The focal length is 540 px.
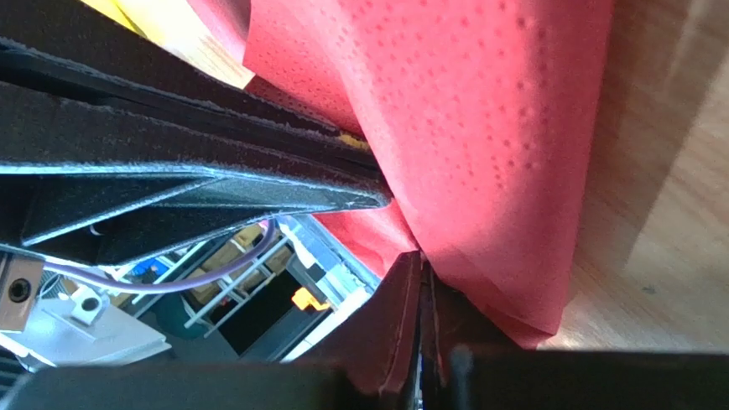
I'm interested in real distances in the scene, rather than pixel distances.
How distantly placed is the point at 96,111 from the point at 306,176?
0.038 metres

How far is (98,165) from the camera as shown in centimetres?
9.6

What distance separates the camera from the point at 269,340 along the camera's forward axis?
474.9cm

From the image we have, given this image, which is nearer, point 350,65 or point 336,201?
point 350,65

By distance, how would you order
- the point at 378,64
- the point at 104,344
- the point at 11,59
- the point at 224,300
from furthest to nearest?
the point at 224,300 → the point at 104,344 → the point at 11,59 → the point at 378,64

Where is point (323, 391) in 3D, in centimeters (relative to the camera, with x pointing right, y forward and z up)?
(-0.3, 3.5, -1.2)

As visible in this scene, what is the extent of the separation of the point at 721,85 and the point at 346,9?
4.2 centimetres

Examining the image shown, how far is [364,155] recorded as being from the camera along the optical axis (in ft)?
0.380

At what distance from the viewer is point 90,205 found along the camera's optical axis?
0.121 metres

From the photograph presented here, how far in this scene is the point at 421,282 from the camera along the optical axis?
12.3cm

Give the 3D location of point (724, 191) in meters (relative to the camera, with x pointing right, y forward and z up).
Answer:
(0.034, 0.047, 0.001)

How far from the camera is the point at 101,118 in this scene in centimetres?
9.8

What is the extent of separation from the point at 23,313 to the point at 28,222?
2.8cm

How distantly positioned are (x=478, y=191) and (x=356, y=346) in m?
0.031

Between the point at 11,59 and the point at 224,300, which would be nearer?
the point at 11,59

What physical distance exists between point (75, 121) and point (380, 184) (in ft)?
0.188

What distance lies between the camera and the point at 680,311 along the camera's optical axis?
7.0 centimetres

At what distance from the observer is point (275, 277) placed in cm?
492.0

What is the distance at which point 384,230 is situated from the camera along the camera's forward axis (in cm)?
14.5

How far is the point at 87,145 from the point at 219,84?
26 millimetres

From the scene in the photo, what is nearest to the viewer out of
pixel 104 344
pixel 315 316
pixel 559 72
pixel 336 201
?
pixel 559 72

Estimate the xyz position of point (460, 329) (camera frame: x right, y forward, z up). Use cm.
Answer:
(1.6, 9.1, -2.1)

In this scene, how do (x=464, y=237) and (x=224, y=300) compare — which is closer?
(x=464, y=237)
